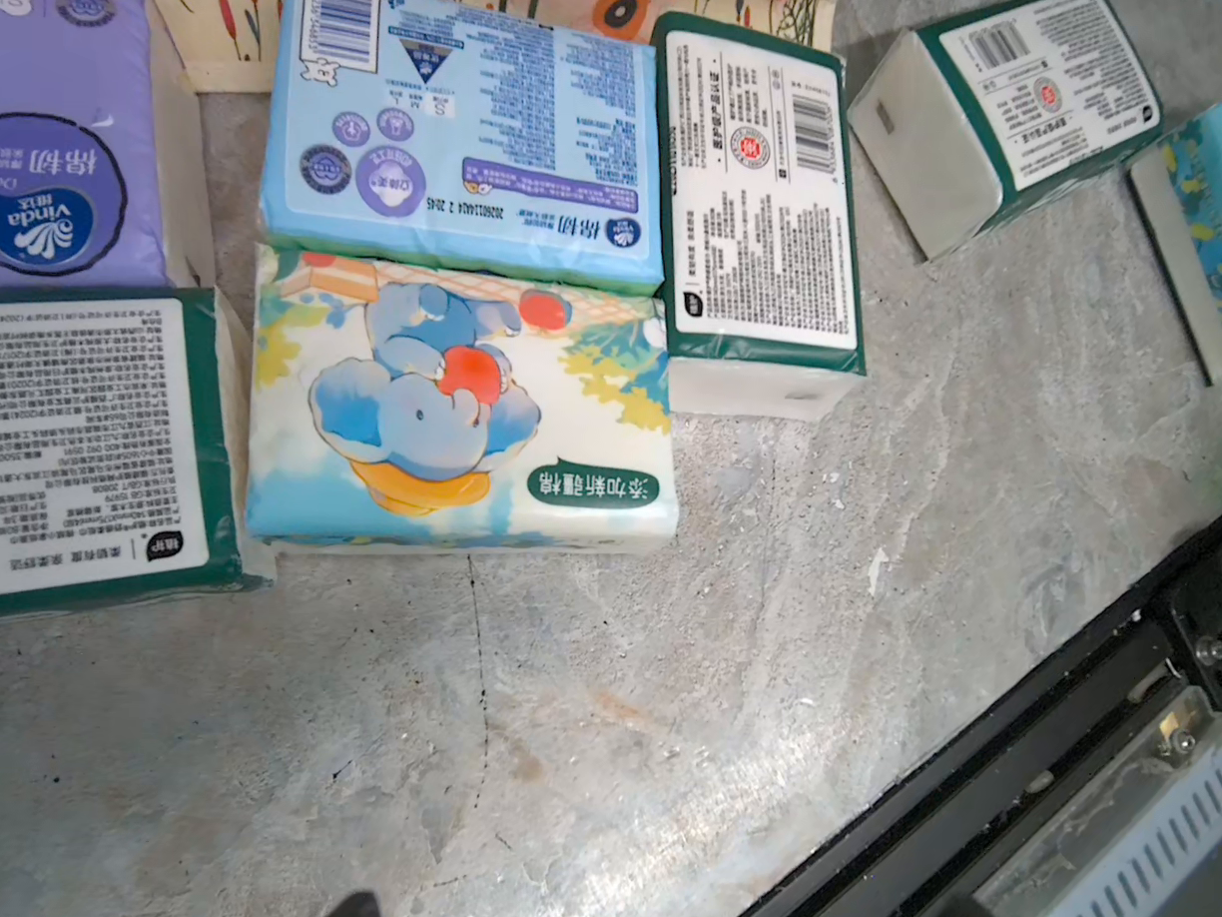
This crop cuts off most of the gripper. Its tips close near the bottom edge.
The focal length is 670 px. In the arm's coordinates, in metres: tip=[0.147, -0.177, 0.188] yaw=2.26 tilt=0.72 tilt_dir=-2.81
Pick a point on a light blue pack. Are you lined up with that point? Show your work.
Light blue pack: at (461, 144)
Going straight down, the gripper lands at: (524, 760)
Gap right in the picture ≈ -0.035 m
Gap up in the picture ≈ 0.204 m
Picture right, in the arm's axes = (cos(yaw), sin(yaw)) = (cos(2.26), sin(2.26)) = (-0.636, 0.772)
Picture up, in the arm's axes = (-sin(yaw), cos(yaw)) = (-0.772, -0.636)
Move = gap right · picture right + gap up · picture up = -0.035 · (-0.636, 0.772) + 0.204 · (-0.772, -0.636) = (-0.135, -0.157) m
New position = tip + move = (0.147, -0.177) + (-0.135, -0.157) = (0.012, -0.334) m
Length of the move = √((-0.135)² + (-0.157)²) = 0.207 m
Lined up (within 0.02 m)? 0.207 ≥ 0.02, so no
